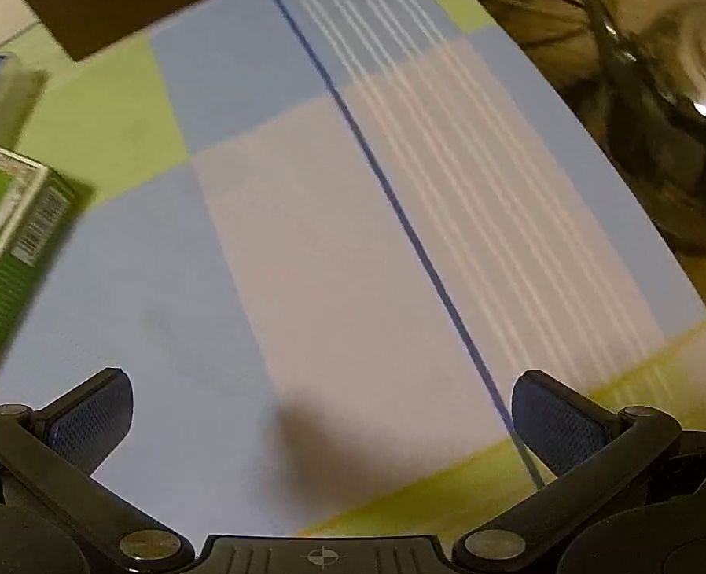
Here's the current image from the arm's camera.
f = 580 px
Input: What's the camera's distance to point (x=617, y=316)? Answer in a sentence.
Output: From the lens, point (x=617, y=316) is about 21.3 cm away.
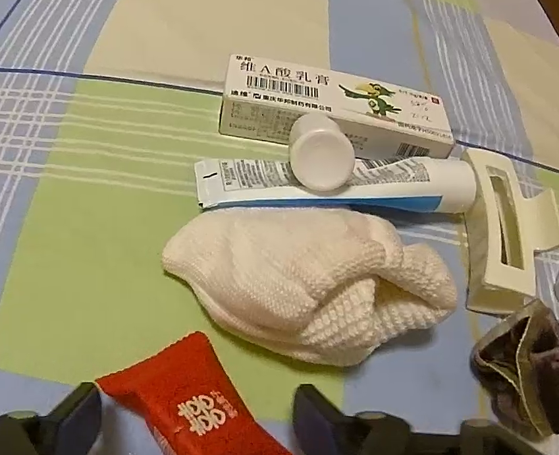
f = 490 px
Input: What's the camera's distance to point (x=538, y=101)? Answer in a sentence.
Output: From the lens, point (x=538, y=101) is about 34.1 cm away.
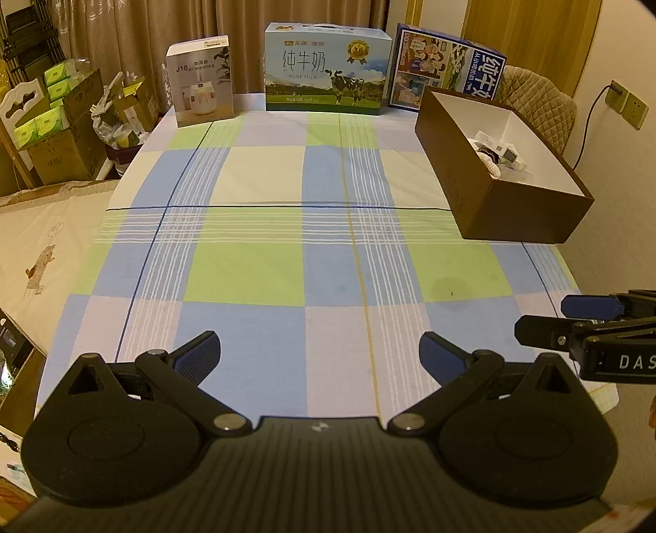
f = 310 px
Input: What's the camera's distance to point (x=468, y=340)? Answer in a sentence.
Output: From the lens, point (x=468, y=340) is about 32.5 cm away.
